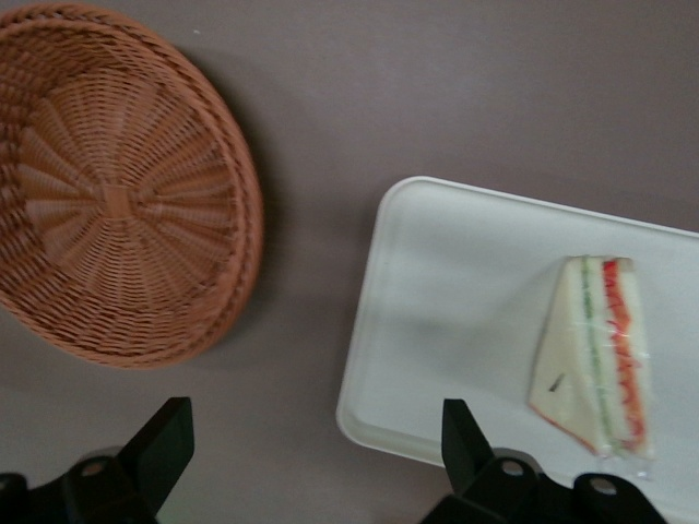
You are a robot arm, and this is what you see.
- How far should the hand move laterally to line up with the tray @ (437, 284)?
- right by 9cm
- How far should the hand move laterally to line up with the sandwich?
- right by 18cm
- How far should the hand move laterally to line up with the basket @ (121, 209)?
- left by 20cm
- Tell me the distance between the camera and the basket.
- 38cm
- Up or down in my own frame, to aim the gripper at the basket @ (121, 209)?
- up
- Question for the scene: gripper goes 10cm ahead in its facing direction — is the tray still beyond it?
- yes
